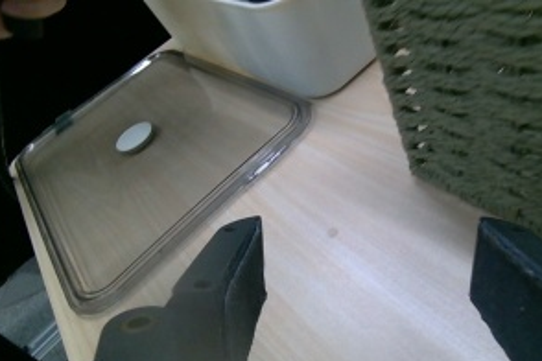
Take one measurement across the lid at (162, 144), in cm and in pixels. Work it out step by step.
Actual size ≈ 21.4 cm
Endpoints: (39, 252), (242, 76)
Size in pixels = √((242 − 39)² + (252 − 76)²) = 269 px
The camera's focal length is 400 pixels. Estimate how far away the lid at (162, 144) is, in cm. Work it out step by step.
Depth = focal length × actual size / size in pixels = 400 × 21.4 / 269 = 31.8 cm
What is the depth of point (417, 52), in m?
0.14
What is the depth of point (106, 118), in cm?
40.8
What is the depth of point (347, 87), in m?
0.29
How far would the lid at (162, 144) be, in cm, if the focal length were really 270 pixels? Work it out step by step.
Depth = focal length × actual size / size in pixels = 270 × 21.4 / 269 = 21.5 cm
